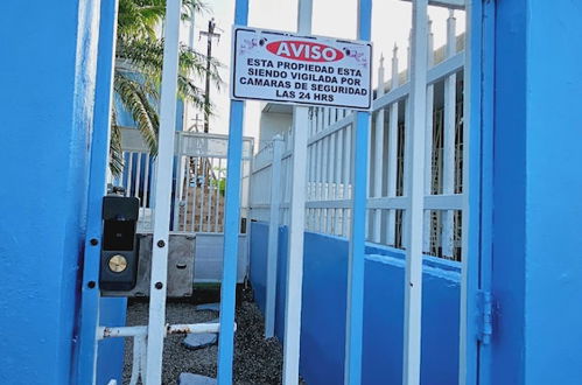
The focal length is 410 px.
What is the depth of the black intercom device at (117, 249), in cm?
102.0
